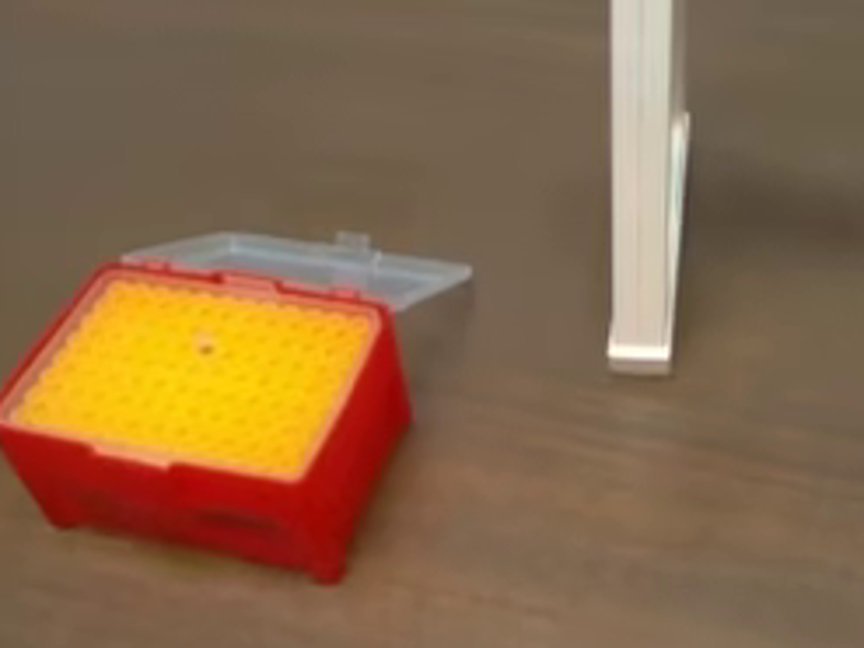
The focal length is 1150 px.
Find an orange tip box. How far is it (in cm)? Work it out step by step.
Location: (201, 418)
Edge pixels: (17, 370), (390, 448)
Size in the image = √((390 - 17)² + (448 - 370)²) = 381 px
Physical size ≈ 13.4 cm
Distance from the camera = focal length × physical size / size in the image = 1150 × 13.4 / 381 = 40.4 cm
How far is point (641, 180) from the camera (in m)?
0.426
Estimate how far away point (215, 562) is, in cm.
41.3
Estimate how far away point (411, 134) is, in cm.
59.2
